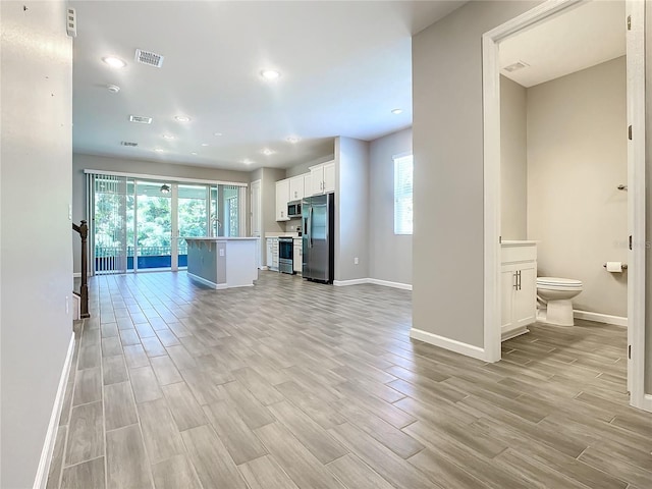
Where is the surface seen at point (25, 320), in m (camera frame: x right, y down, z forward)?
(-1.02, 0.26, 1.12)

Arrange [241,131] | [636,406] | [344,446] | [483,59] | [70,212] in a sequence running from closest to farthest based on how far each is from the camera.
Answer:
[344,446]
[636,406]
[483,59]
[70,212]
[241,131]

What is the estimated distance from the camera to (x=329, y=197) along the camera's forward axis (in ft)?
21.3

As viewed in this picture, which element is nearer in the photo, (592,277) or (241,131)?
(592,277)

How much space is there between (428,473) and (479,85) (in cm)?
256

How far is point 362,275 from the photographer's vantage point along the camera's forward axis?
21.5ft

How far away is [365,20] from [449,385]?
9.77 feet

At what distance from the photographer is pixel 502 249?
111 inches

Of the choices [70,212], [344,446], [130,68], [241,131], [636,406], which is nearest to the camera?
[344,446]

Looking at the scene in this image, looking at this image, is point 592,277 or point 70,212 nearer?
point 70,212

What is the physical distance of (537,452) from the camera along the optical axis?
4.70ft

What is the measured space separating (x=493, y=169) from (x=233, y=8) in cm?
243

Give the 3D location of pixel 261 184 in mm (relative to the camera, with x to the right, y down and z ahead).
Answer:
(-1772, -1633, 9000)

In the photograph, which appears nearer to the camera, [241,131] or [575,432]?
[575,432]

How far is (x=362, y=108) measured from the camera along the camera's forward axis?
4824 millimetres

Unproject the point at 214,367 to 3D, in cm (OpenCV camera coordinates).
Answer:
(-80, 88, 237)

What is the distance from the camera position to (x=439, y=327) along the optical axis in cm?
282

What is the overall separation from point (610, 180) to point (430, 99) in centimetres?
234

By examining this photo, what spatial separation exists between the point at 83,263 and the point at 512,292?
14.7 ft

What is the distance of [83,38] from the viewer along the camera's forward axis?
304 centimetres

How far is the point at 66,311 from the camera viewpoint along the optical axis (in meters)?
2.45

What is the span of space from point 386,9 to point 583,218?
3128mm

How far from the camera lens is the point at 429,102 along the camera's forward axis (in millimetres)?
2900
